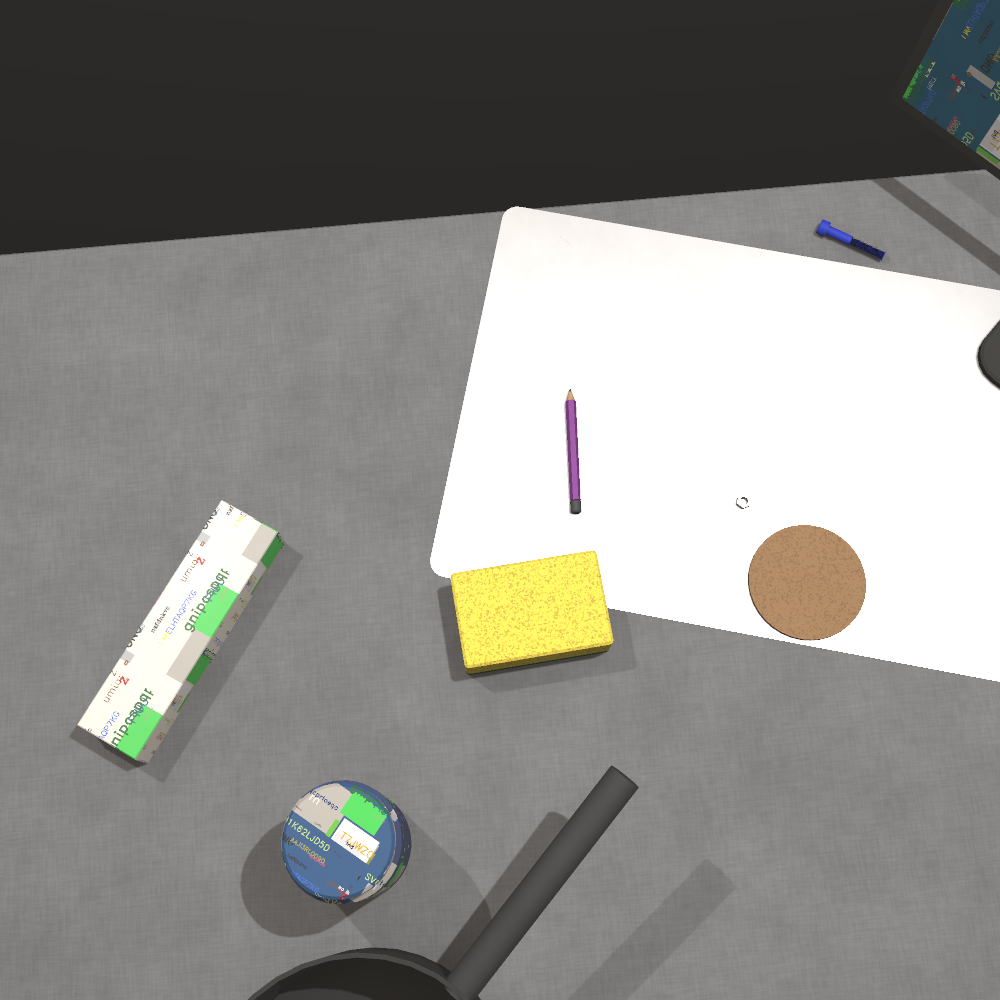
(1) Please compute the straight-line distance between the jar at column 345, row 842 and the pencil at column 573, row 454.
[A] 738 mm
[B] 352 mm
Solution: [B]
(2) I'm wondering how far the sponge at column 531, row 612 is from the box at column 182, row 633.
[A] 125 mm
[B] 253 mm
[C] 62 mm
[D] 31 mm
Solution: [B]
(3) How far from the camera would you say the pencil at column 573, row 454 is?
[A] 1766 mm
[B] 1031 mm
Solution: [B]
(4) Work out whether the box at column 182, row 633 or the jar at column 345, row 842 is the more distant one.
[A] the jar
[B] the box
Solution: [B]
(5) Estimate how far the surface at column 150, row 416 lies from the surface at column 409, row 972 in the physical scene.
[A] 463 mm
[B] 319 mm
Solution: [A]
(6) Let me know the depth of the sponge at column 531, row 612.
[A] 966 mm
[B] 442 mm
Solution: [A]
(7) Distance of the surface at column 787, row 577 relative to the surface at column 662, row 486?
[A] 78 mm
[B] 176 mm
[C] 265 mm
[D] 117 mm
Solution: [D]
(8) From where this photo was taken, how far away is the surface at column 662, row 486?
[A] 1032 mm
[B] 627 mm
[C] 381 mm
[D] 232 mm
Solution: [A]
